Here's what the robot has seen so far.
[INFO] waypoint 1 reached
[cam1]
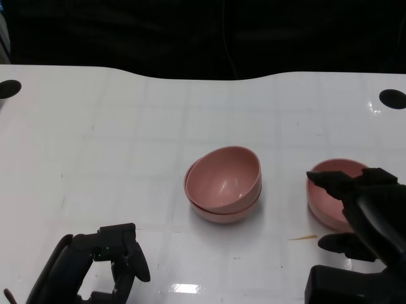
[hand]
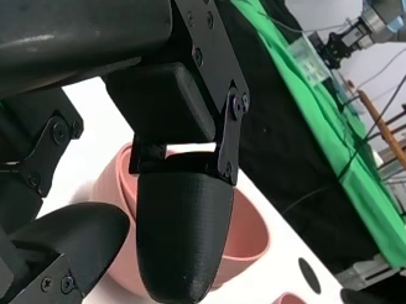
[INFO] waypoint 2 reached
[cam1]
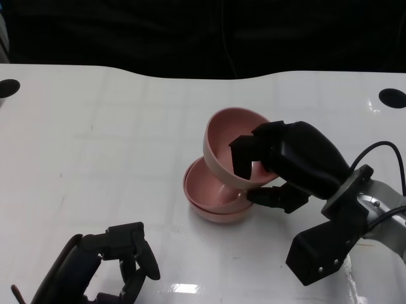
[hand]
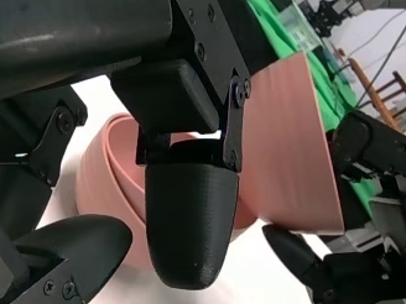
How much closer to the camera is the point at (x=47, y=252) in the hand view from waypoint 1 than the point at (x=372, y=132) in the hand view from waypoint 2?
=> 6.0 inches
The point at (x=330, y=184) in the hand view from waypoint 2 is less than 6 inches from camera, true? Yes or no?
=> no
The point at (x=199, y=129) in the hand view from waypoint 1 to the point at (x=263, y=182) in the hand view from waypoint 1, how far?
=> 38.7 inches
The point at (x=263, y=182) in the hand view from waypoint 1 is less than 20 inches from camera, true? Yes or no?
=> no
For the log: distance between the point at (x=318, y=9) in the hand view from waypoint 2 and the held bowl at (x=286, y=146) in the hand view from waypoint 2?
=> 50.8 inches
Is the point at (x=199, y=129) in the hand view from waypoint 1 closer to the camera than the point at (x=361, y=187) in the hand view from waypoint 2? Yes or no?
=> yes
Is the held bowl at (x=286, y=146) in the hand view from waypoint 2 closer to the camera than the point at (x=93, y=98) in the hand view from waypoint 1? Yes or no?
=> yes
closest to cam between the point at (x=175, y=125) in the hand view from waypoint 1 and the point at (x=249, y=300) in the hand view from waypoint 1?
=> the point at (x=175, y=125) in the hand view from waypoint 1
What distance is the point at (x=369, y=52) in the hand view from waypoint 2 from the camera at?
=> 90.0 inches
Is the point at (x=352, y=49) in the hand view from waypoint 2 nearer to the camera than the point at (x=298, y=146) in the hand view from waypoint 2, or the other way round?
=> the point at (x=298, y=146) in the hand view from waypoint 2
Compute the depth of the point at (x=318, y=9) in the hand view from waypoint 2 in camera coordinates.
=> 57.3 inches
